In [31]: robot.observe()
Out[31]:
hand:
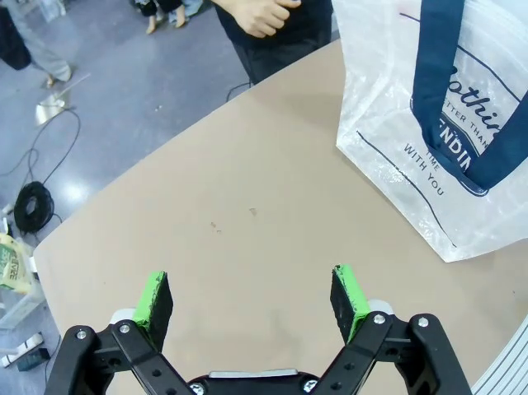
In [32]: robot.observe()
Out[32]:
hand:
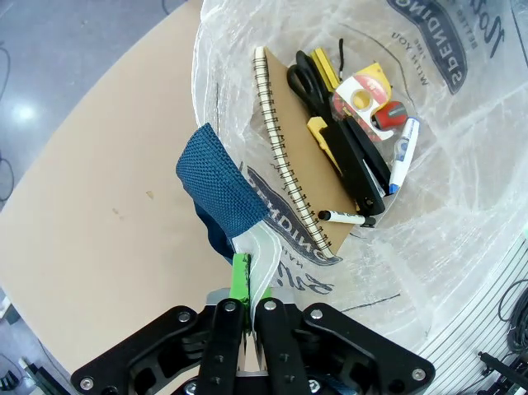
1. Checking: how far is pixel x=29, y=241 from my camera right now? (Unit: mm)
389 mm
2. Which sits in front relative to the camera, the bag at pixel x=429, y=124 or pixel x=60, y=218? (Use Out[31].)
The bag at pixel x=429, y=124
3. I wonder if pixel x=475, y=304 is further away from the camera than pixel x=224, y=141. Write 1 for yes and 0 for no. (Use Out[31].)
0
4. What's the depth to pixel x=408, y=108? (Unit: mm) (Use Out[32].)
330 mm
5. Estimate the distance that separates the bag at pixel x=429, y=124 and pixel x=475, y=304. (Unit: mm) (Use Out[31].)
262 mm
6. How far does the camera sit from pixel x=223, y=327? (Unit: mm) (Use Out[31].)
360 mm
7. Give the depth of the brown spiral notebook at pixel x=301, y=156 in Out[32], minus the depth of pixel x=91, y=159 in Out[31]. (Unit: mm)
-1293 mm
